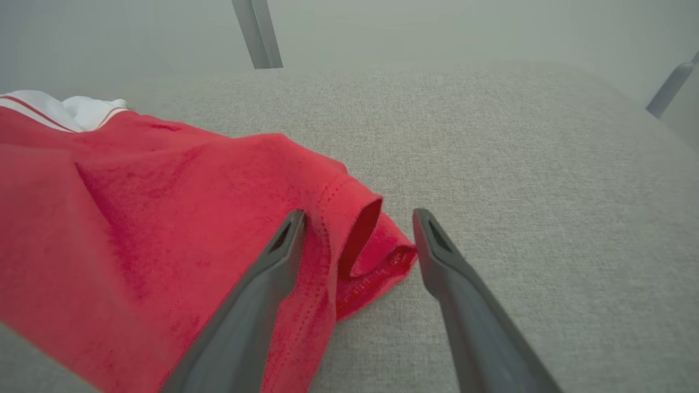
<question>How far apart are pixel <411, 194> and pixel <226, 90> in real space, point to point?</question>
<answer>24.5 cm</answer>
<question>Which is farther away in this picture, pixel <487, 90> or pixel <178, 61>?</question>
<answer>Pixel <178, 61></answer>
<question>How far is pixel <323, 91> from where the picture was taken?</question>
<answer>28.1 cm</answer>
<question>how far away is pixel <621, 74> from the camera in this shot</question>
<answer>58.3 cm</answer>
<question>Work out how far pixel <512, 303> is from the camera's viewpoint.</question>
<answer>13.1 cm</answer>
